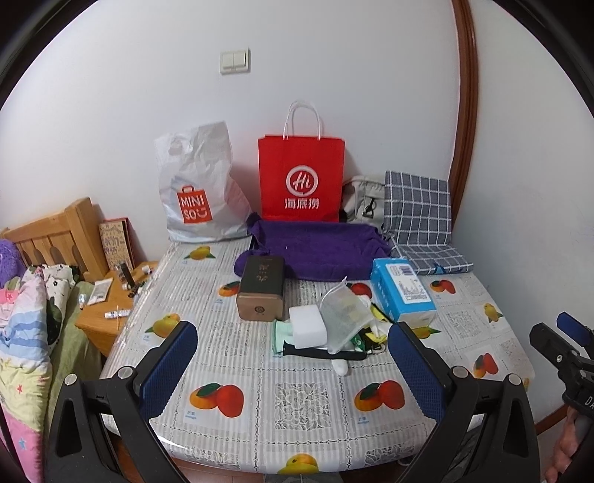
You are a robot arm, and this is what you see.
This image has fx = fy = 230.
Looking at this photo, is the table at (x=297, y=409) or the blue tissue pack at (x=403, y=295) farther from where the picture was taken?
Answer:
Depth comparison of the table at (x=297, y=409) and the blue tissue pack at (x=403, y=295): the farther is the blue tissue pack.
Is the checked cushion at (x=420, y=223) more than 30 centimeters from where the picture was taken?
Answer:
Yes
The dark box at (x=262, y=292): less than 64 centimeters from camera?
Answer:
Yes
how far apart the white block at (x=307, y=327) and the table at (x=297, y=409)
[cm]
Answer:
Measured in 3D, the distance from the white block at (x=307, y=327) to the table at (x=297, y=409) is 12.7 centimeters.
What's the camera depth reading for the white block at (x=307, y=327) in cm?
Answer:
The white block at (x=307, y=327) has a depth from the camera of 33.8 centimeters.
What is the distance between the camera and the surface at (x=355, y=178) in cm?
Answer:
The surface at (x=355, y=178) lies at roughly 61.7 centimeters from the camera.
